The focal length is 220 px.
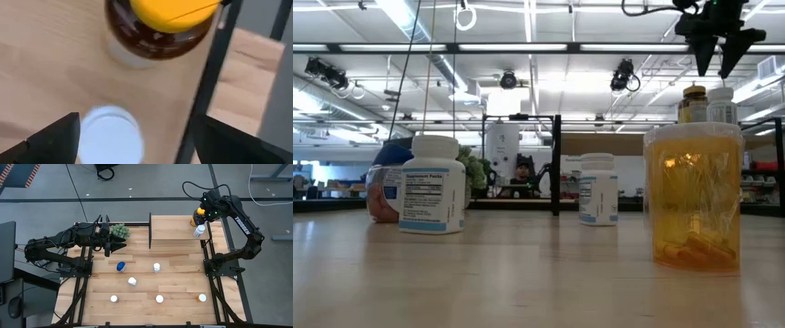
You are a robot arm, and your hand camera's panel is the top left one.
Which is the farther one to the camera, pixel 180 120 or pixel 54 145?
pixel 180 120

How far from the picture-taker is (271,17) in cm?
142.0

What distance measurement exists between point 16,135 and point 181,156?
0.29 meters

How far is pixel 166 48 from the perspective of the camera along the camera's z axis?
140 millimetres

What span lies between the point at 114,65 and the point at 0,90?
12.4 centimetres

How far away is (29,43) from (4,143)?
22.8cm

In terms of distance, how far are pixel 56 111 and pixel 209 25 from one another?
0.17 m

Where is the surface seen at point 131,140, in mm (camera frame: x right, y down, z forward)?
(-11, 40, 154)

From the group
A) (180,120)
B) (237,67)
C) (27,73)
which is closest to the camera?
(27,73)

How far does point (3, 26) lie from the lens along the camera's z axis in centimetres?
21.9

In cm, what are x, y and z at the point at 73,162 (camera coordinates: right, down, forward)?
(-3.1, 3.5, 9.1)

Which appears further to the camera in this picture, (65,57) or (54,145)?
(65,57)

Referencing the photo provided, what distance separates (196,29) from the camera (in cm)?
13.6

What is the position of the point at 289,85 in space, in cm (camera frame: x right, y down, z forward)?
(83.0, 1.8, 141.9)

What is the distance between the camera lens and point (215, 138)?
0.09 meters

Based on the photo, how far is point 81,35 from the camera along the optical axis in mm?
236

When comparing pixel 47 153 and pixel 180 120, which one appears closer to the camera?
pixel 47 153

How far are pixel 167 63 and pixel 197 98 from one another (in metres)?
0.05

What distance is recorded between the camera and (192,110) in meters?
0.23

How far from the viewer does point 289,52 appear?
1.43 m

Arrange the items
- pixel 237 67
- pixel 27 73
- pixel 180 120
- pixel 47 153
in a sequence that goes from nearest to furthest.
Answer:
pixel 47 153 < pixel 27 73 < pixel 180 120 < pixel 237 67

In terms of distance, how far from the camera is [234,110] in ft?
1.41

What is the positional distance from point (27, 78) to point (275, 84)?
1.47m
